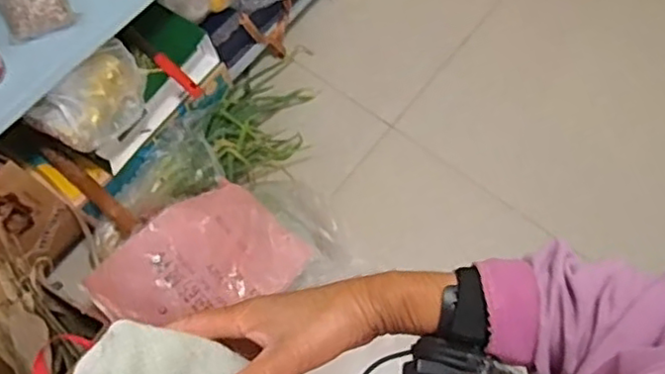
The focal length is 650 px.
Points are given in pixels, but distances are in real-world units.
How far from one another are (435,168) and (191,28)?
2.149 ft

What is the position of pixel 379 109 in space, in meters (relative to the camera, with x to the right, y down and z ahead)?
(0.122, -0.195, 1.634)

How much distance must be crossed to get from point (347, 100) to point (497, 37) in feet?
1.46

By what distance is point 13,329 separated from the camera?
4.059 ft

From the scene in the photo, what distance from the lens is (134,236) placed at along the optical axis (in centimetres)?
132.0

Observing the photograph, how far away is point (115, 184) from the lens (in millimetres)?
1426

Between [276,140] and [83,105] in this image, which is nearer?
[83,105]

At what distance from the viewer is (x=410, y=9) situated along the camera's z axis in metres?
1.75

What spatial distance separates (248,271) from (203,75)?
461 millimetres

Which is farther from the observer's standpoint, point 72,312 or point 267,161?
point 267,161

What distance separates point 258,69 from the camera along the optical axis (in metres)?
1.74

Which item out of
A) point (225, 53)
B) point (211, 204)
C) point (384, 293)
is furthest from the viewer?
point (225, 53)

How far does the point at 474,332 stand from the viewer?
15.66 inches

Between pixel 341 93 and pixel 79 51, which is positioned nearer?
pixel 79 51

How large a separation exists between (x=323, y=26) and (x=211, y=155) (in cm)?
56.7

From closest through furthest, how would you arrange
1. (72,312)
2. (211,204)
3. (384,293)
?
(384,293) < (72,312) < (211,204)

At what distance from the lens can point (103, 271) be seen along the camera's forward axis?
4.314 feet

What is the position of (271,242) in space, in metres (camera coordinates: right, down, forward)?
(-0.124, 0.118, 1.383)

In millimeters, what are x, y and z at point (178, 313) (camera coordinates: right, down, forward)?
(-296, 247, 1301)

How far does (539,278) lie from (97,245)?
115.7 cm

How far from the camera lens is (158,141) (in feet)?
4.70

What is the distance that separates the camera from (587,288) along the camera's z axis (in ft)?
1.28

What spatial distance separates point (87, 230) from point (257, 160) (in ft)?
1.26
